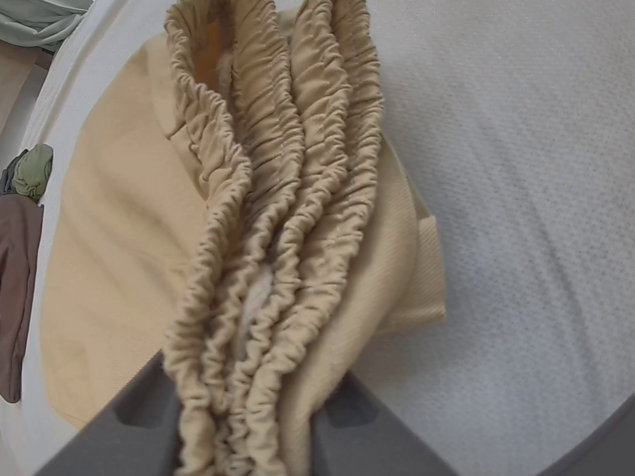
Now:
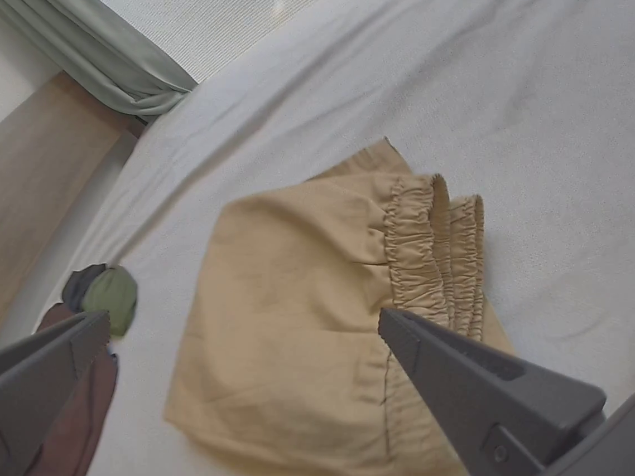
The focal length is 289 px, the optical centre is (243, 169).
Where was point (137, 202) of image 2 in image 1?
[50, 104]
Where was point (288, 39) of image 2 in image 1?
out of view
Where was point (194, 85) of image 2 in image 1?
[90, 3]
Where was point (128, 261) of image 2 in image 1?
[46, 140]
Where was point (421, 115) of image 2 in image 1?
out of view
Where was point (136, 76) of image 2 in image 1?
[35, 7]
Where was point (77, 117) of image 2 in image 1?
out of view
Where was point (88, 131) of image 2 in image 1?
[0, 72]
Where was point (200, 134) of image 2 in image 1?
[93, 29]
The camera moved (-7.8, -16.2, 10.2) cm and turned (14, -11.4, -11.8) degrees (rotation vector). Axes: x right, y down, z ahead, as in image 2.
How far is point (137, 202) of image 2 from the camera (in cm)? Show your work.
In image 1: (50, 104)
Lens distortion: too large to triangulate
Depth by eye ~ 69.0 cm
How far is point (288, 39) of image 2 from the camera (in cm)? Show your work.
In image 1: out of view, so can't triangulate
Depth by eye ~ 72.9 cm
